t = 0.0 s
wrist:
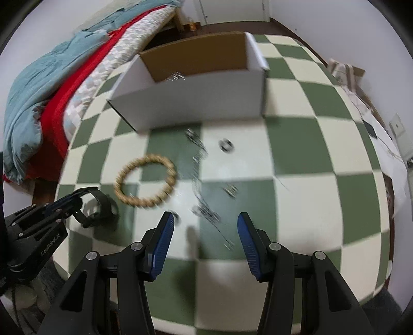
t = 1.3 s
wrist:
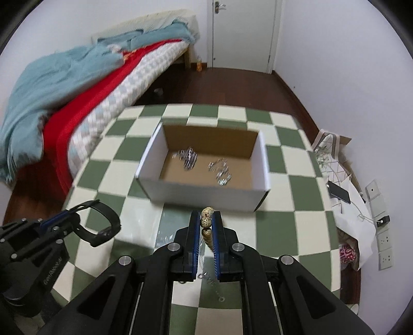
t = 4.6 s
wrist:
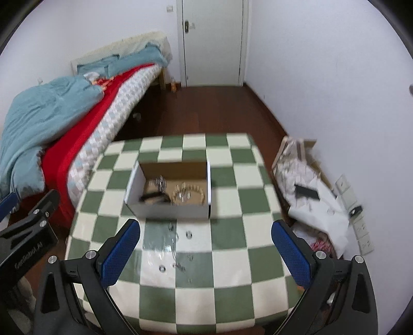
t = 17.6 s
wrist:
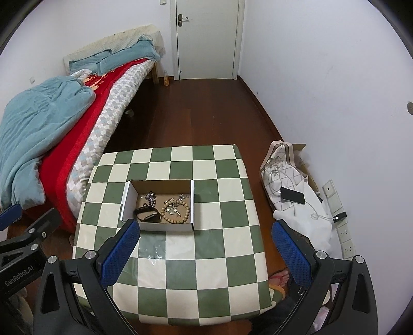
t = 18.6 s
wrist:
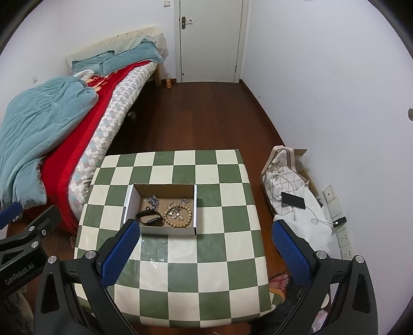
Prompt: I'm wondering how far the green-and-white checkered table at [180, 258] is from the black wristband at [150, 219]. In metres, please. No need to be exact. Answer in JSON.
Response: {"answer_m": 0.13}

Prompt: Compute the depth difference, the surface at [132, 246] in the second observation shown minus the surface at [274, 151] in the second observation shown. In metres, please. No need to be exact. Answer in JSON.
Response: {"answer_m": -0.11}

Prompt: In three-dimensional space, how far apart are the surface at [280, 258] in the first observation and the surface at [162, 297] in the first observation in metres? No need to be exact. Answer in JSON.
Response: {"answer_m": 0.13}

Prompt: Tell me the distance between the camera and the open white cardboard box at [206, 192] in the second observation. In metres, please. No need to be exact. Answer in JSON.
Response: {"answer_m": 0.20}

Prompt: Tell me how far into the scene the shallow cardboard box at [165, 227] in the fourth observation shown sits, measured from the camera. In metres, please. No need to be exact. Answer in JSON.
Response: {"answer_m": 0.36}

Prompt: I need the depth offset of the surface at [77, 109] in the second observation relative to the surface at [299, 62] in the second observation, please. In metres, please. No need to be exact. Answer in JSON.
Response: {"answer_m": -0.67}

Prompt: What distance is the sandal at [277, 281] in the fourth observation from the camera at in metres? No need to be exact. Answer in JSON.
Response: {"answer_m": 0.59}

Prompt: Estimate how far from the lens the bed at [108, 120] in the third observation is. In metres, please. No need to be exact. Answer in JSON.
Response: {"answer_m": 0.63}

